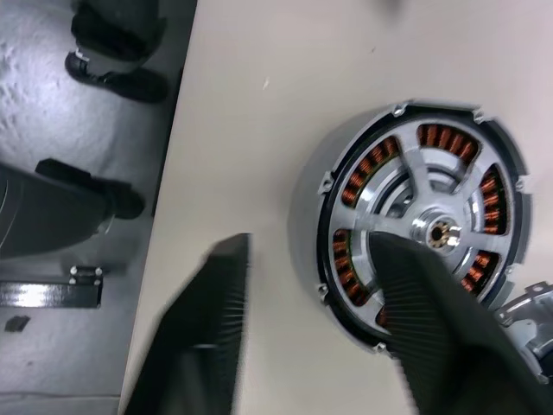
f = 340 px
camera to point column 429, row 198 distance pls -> 116mm
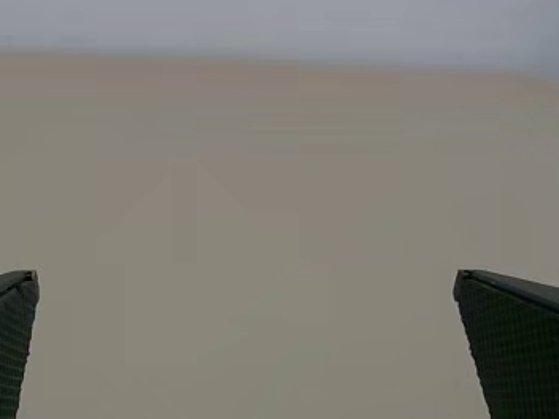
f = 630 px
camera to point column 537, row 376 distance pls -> 83mm
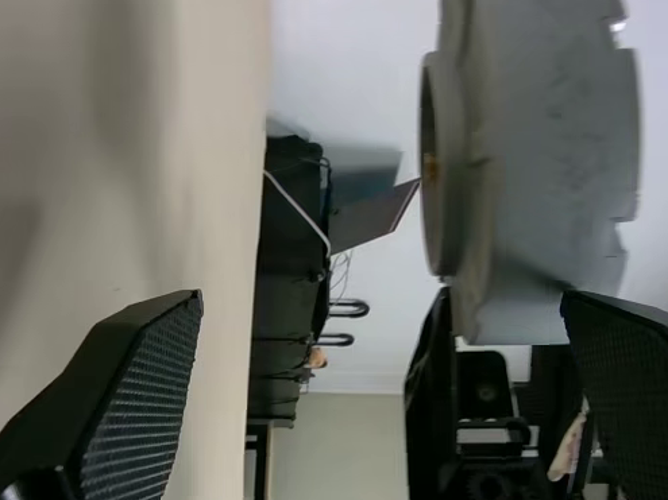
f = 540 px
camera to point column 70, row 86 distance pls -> 132mm
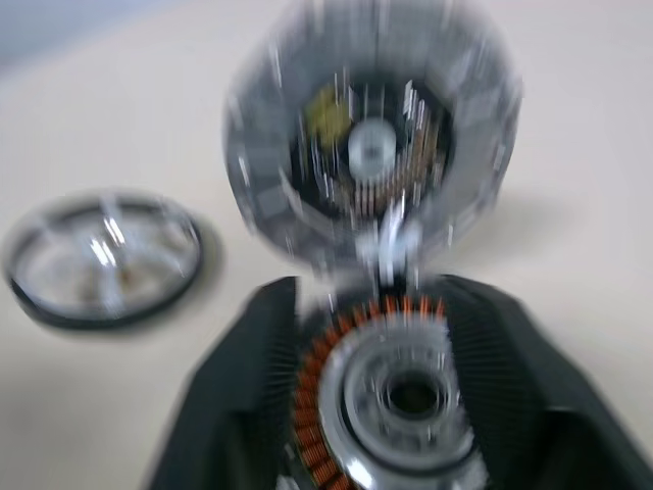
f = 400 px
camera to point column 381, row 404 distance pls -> 124mm
